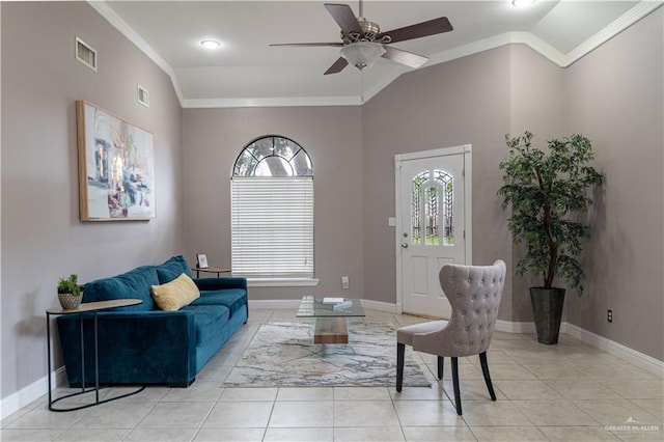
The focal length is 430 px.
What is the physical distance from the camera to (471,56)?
4.95 meters

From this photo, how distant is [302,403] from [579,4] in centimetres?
415

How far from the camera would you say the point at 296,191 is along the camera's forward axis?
20.6ft

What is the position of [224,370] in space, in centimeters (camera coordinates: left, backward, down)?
(91, -365, 127)

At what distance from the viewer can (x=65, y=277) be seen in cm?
335

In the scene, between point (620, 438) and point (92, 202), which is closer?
point (620, 438)

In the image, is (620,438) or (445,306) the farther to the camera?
(445,306)

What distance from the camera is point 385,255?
5867 mm

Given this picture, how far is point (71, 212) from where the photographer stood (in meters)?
3.43

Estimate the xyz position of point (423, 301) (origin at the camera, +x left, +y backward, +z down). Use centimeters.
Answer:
(-117, -550, 102)

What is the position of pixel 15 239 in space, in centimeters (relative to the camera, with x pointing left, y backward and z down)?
(208, -283, 12)

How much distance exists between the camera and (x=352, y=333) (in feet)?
15.6

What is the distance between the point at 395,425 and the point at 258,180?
4.32 meters

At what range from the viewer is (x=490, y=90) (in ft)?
15.8

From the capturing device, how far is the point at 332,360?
152 inches

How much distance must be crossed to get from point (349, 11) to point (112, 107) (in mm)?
2659

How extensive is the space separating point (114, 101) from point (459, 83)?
3.73 metres

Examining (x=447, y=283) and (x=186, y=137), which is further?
(x=186, y=137)

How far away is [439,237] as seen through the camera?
17.5 ft

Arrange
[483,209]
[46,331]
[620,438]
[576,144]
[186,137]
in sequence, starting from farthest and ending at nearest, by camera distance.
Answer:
[186,137] → [483,209] → [576,144] → [46,331] → [620,438]

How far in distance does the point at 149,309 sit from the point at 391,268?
3117 millimetres

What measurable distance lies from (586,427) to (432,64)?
13.7 feet

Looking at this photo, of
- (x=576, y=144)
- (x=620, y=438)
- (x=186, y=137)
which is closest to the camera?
(x=620, y=438)
